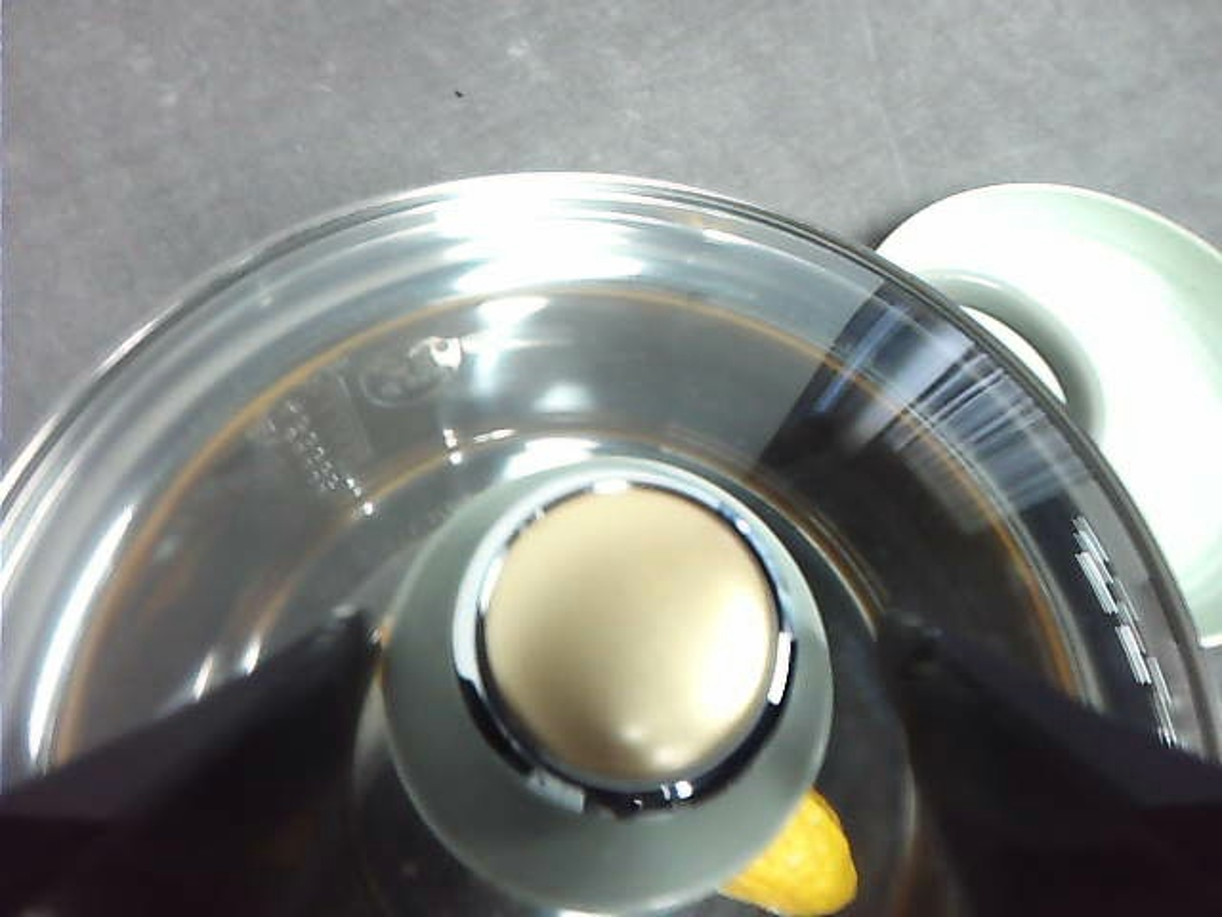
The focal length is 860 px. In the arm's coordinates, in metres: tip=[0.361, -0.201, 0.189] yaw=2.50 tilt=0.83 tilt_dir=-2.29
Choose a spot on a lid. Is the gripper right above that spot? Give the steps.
Lid: pixel (405, 381)
Where the gripper would land: (624, 634)
Error right in the picture ≈ -0.050 m
Error up in the picture ≈ 0.080 m
Picture right, in the arm's axes = (cos(yaw), sin(yaw)) = (cos(2.50), sin(2.50)) = (-0.801, 0.598)
Picture up, in the arm's axes = (-sin(yaw), cos(yaw)) = (-0.598, -0.801)
Move = error right × picture right + error up × picture up = -0.050 × (-0.801, 0.598) + 0.080 × (-0.598, -0.801) = (-0.008, -0.094) m
Target = tip + move = (0.361, -0.201) + (-0.008, -0.094) = (0.353, -0.295) m
Length of the move = √((-0.008)² + (-0.094)²) = 0.094 m
Lined up (within 0.02 m)? 0.094 ≥ 0.02, so no
